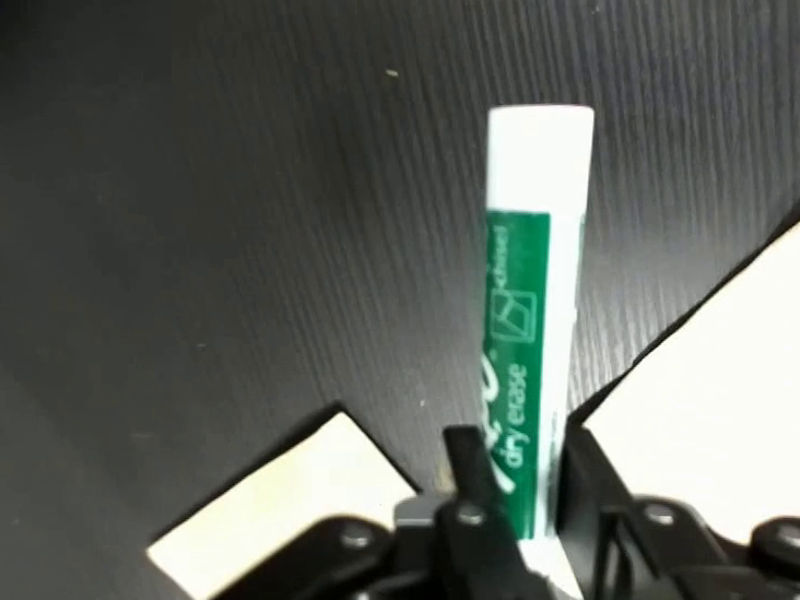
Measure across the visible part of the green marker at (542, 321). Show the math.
Real span ≈ 1.6 cm
Opposite edges: (484, 317), (575, 324)
Apparent span = sqrt((575 - 484)^2 + (324 - 317)^2) = 91 px
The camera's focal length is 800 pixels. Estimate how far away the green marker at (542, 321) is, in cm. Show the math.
Distance from the camera = focal length * real span / apparent span = 800 * 1.6 / 91 = 14.1 cm
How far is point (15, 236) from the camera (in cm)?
27.1
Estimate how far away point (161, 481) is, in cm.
31.0
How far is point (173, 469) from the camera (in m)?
0.308
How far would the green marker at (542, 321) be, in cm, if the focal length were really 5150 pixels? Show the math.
Distance from the camera = focal length * real span / apparent span = 5150 * 1.6 / 91 = 90.5 cm
